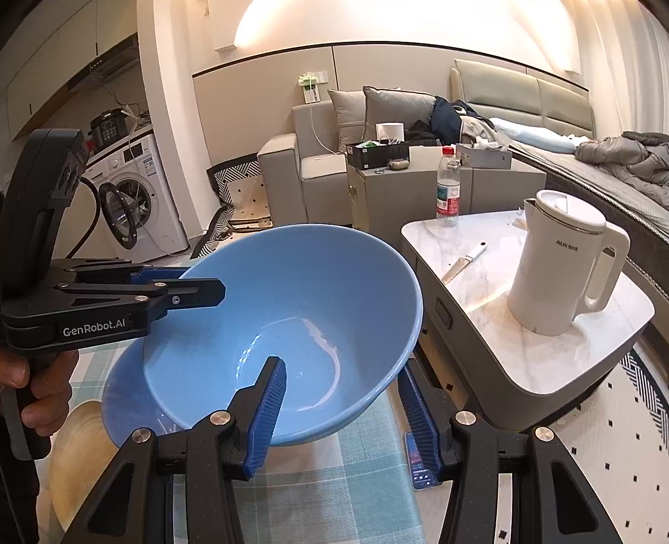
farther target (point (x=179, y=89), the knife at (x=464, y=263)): point (x=179, y=89)
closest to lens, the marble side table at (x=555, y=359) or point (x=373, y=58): the marble side table at (x=555, y=359)
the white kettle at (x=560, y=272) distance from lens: 13.0 inches
